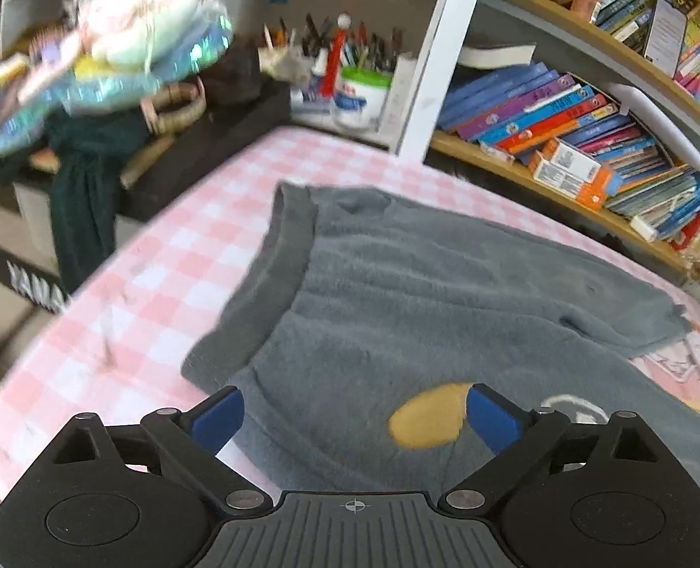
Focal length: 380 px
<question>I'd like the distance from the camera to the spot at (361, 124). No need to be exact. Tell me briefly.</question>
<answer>The spot at (361, 124) sits about 593 mm away.</answer>
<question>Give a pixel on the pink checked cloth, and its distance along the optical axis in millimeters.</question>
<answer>(155, 273), 262 mm</answer>
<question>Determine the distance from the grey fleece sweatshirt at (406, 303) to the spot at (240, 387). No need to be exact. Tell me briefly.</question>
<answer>Approximately 132 mm.</answer>
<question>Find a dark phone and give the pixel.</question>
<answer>I can't see the dark phone here.</answer>
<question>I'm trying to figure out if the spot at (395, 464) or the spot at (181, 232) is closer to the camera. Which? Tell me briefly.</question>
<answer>Looks like the spot at (395, 464).</answer>
